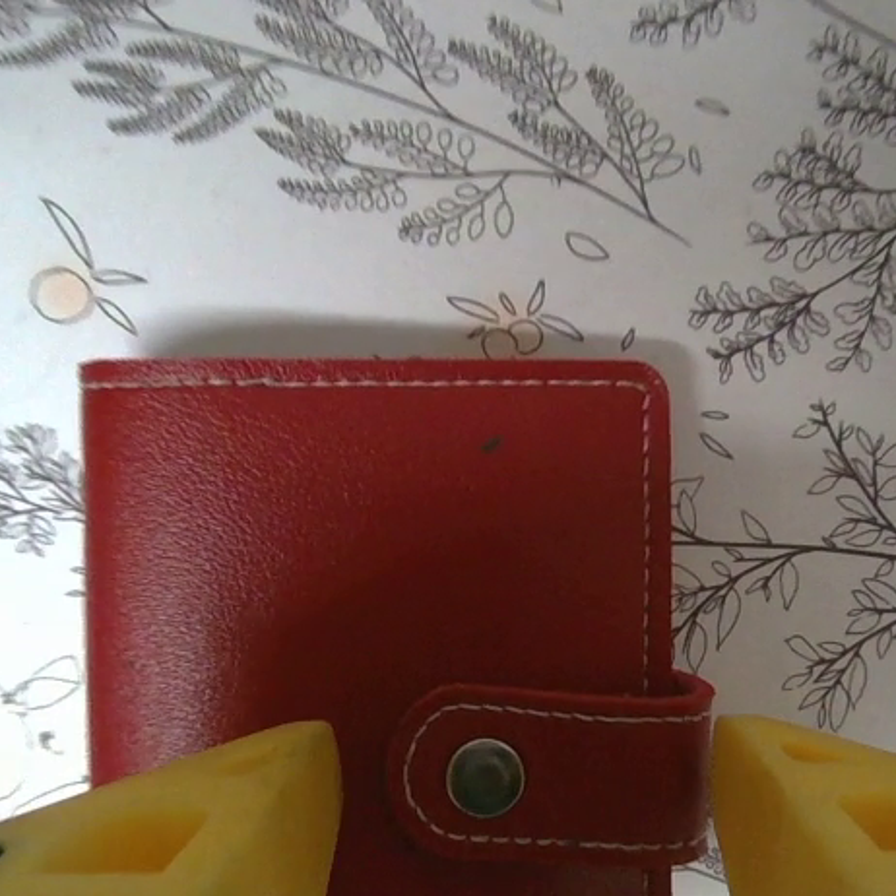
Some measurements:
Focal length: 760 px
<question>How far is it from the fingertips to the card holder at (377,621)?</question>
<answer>2.5 centimetres</answer>
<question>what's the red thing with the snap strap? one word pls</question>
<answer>Wallet</answer>
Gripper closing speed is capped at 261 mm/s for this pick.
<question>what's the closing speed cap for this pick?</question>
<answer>261 mm/s</answer>
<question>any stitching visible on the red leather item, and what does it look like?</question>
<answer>Yes, a light-coloured dashed line of stitching runs along its edges and around the strap.</answer>
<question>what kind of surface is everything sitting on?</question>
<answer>It's a white surface printed with line drawings of leafy branches and small round fruits.</answer>
